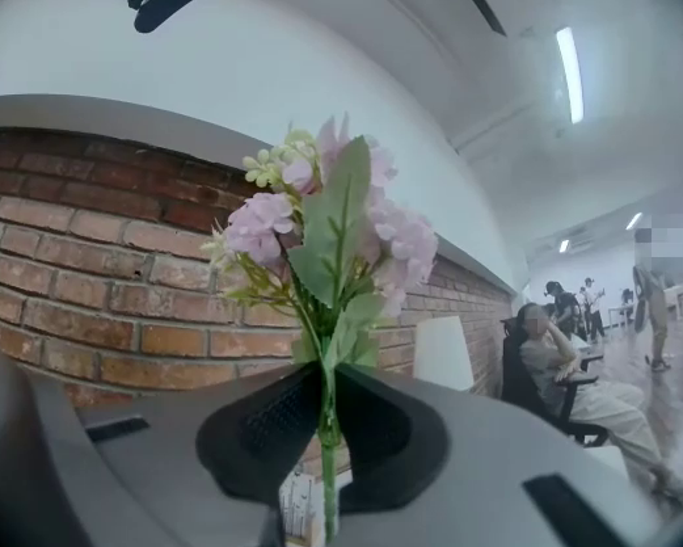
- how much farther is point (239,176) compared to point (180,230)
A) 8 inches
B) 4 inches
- B
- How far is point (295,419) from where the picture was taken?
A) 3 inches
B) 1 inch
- A
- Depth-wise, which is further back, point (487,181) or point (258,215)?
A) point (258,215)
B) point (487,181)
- B
